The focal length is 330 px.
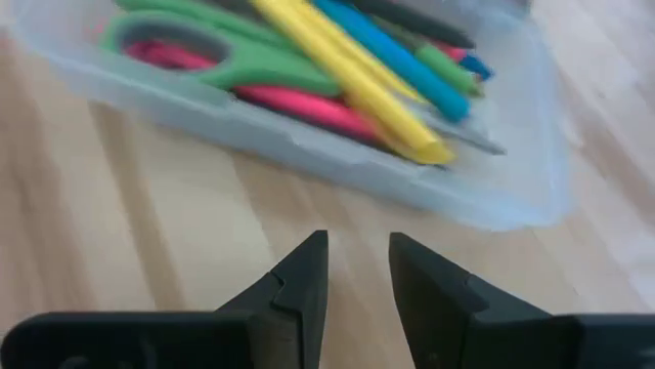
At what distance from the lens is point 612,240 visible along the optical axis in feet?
0.64

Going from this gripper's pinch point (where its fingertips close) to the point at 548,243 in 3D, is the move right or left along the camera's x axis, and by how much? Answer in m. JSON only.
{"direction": "right", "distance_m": 0.108}

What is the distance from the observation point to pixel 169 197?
5.09 inches

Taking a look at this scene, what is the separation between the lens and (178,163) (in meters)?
0.14

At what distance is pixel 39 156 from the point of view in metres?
0.12

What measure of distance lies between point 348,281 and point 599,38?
0.33 meters

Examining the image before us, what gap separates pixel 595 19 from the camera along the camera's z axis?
306 millimetres

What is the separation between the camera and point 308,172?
0.15 meters

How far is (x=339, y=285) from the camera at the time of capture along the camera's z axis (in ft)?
0.45

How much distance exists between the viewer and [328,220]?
14.5 cm

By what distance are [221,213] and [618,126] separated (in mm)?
288

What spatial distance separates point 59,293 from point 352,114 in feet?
0.41

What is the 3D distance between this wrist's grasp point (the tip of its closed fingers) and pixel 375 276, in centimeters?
3.9

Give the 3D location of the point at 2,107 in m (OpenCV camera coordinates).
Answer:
(-0.123, -0.030, 0.124)

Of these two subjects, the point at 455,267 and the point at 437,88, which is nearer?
the point at 455,267

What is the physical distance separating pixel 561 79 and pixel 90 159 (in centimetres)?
30.0

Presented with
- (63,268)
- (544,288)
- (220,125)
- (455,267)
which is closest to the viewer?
(455,267)

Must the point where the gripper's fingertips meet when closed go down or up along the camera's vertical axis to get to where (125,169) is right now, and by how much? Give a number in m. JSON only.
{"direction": "up", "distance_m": 0.025}

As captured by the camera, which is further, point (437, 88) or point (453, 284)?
point (437, 88)

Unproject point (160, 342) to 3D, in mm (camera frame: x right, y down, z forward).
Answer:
(-19, 17, 36)

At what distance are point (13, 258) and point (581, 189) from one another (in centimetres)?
27.8

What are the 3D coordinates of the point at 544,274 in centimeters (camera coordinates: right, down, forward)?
(11.1, 4.5, 17.0)

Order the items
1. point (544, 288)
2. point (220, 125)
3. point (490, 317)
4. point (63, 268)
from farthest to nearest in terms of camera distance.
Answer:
point (544, 288) > point (220, 125) > point (63, 268) > point (490, 317)

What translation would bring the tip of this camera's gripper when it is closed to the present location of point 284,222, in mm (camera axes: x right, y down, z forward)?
(-29, -4, 30)

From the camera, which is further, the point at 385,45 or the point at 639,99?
the point at 639,99

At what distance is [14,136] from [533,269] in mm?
233

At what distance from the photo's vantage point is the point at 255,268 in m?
0.13
